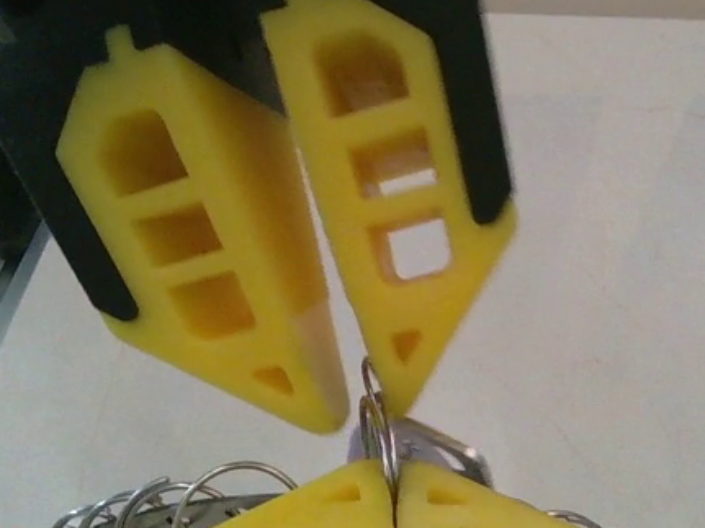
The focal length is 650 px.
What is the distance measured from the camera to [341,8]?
7.5 centimetres

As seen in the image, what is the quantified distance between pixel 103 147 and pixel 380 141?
0.04 m

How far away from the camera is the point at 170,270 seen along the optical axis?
0.09 m

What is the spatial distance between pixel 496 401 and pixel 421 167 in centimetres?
21.5

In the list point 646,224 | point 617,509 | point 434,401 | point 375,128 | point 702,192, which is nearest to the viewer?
point 375,128

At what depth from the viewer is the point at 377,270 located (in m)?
0.09

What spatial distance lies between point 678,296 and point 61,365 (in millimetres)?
310

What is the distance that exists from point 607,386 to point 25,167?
0.27m

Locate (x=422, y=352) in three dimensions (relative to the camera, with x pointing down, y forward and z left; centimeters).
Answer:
(1.3, 9.2, -1.0)

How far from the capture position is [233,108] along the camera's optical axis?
0.315 feet

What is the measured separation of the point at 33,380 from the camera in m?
0.29

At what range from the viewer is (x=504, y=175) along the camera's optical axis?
0.267ft

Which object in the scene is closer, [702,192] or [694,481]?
[694,481]

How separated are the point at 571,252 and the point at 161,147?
0.31 meters

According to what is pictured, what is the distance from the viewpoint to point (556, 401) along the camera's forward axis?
0.937ft

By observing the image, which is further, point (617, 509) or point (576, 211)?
point (576, 211)

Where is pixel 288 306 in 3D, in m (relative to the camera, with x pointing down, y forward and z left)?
(0.006, 0.093, 0.009)

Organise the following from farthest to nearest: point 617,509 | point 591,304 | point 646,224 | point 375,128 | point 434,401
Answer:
point 646,224 → point 591,304 → point 434,401 → point 617,509 → point 375,128

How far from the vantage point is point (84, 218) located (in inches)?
3.44

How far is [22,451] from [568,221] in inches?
11.97

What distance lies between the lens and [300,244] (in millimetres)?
109

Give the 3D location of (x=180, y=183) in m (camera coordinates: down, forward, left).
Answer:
(-0.010, 0.085, 0.022)
